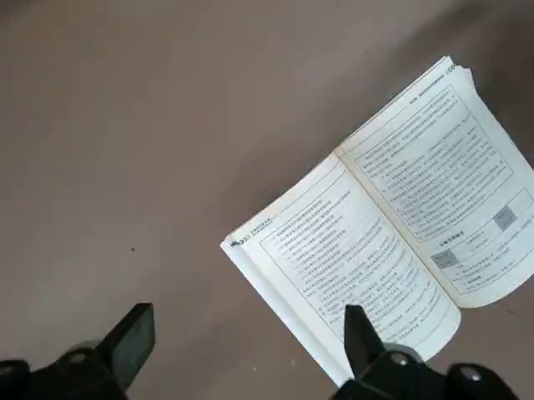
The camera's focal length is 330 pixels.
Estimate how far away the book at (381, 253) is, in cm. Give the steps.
Physical size: about 33.2 cm
Edge pixels: (290, 330), (513, 144)
Apparent size = sqrt((513 - 290)^2 + (330 - 144)^2) = 290 px
Distance from the camera = focal length * physical size / apparent size = 330 * 33.2 / 290 = 37.8 cm
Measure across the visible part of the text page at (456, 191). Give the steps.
Physical size: about 16.5 cm
Edge pixels: (403, 234), (513, 146)
Apparent size = sqrt((513 - 403)^2 + (234 - 146)^2) = 141 px
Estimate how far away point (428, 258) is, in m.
0.357
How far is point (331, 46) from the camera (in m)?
0.355
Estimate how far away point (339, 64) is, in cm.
35.7
